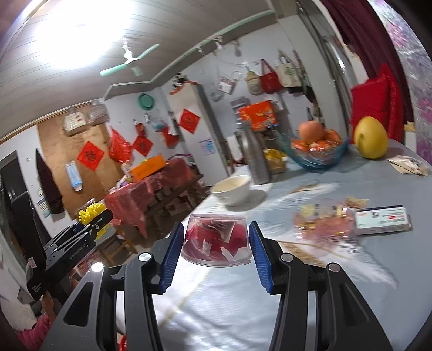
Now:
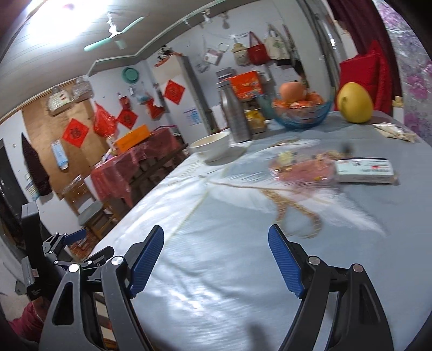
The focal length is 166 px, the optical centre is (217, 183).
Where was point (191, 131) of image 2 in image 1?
[206, 162]
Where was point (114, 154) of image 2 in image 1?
[129, 181]
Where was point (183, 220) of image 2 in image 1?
[207, 273]
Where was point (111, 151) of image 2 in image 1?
[126, 178]
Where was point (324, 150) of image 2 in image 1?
[343, 199]
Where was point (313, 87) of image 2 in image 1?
[325, 114]
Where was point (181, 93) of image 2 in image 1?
[196, 122]
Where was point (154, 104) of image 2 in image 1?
[169, 132]
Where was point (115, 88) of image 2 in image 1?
[131, 113]
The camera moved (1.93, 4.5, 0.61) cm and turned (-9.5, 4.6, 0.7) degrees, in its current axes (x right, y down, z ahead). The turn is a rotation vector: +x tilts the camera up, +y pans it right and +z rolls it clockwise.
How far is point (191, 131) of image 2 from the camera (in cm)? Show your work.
Match in image 1: (206, 162)
Lens distortion: small
Without the rotation = (206, 162) rotated by (9.5, -4.6, -0.7) degrees = (191, 133)
Parallax in y = 133 - 131 = 2 px, too small to triangulate
Depth by eye ~ 254.2 cm
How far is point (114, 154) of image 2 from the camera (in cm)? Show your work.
Match in image 1: (129, 181)
Lens distortion: too large to triangulate
Depth by eye ~ 166.1 cm
